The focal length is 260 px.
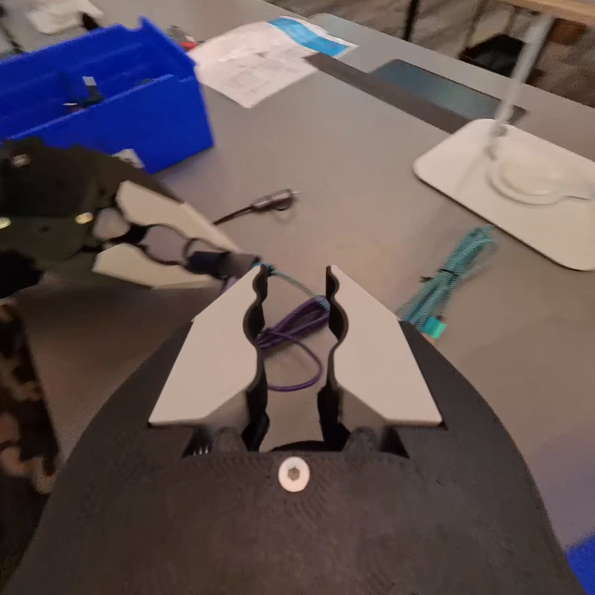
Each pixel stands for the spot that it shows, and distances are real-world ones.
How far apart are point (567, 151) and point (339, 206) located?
0.302m

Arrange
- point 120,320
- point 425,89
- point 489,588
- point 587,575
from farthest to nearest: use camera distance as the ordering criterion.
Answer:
1. point 425,89
2. point 120,320
3. point 587,575
4. point 489,588

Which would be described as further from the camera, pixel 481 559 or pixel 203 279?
pixel 203 279

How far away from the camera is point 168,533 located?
0.043 m

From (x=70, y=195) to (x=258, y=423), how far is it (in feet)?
0.711

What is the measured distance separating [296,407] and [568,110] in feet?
1.834

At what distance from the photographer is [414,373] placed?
0.074 m

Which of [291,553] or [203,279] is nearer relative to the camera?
[291,553]

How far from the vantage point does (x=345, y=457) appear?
2.08 inches

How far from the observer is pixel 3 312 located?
1.073ft

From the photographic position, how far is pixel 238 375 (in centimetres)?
7.3

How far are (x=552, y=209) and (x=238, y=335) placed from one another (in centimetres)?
38.9

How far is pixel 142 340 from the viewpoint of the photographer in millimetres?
267

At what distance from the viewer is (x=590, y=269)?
0.261 meters

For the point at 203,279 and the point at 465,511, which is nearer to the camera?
the point at 465,511

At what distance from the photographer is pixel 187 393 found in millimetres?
69

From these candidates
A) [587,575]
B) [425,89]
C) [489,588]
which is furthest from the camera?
[425,89]

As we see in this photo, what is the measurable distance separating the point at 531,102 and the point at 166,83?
516 millimetres

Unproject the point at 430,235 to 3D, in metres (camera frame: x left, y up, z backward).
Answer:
(-0.151, 0.070, -0.298)

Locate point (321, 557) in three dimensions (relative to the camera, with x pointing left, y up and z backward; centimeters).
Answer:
(-0.4, -4.0, -4.1)

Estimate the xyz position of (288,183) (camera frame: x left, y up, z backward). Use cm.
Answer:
(1.3, 15.6, -35.4)

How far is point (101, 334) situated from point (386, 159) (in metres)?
0.408

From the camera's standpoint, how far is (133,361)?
0.846ft
